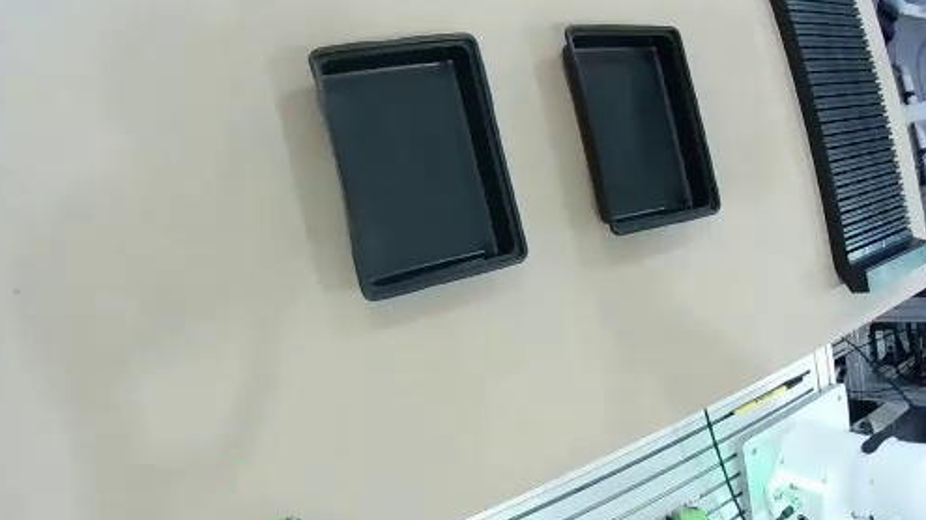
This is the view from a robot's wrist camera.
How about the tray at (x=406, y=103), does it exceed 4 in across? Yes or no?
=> Yes.
